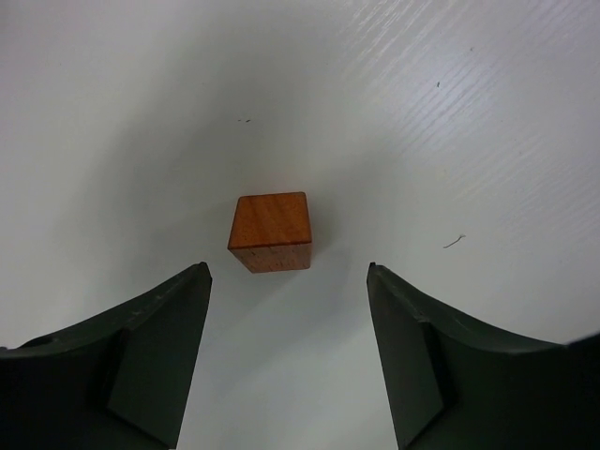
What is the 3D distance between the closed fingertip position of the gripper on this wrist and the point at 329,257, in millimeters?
34

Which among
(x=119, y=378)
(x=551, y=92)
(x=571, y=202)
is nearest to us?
(x=119, y=378)

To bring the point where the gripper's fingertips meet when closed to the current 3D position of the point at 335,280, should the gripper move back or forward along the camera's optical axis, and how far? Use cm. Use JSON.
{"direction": "forward", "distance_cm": 3.6}

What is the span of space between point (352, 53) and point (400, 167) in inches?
1.98

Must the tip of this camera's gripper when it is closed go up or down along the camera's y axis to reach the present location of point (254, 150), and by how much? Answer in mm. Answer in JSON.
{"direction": "up", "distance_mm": 49}

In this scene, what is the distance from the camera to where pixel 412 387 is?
8.8 centimetres

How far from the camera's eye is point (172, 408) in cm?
10.5

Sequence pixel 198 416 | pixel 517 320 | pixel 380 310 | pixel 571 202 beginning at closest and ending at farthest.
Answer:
pixel 380 310, pixel 571 202, pixel 517 320, pixel 198 416

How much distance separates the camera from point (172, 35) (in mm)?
127

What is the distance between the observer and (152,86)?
0.135 metres

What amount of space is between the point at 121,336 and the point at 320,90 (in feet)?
0.351

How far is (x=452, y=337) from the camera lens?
0.228ft

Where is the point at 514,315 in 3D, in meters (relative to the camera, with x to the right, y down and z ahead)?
(0.118, 0.050, 0.204)

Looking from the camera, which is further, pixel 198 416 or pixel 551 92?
pixel 198 416

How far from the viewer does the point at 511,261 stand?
185 mm

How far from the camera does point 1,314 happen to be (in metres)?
0.184

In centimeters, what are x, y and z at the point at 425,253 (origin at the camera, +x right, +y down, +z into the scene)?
(5.9, 1.4, 17.9)

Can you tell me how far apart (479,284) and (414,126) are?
0.096 metres

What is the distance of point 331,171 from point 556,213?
0.110 meters

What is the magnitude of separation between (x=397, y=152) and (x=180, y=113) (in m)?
0.088

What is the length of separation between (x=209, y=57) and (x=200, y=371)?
169 mm

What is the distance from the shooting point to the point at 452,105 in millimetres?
144

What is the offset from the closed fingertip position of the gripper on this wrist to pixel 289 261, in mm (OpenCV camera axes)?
(1, -4, 4)

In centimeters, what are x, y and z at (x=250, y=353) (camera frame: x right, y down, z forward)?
(-3.0, 7.3, 20.8)

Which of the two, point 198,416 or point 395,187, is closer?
point 395,187

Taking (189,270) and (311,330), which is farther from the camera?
(311,330)

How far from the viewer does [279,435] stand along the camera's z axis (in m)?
0.249
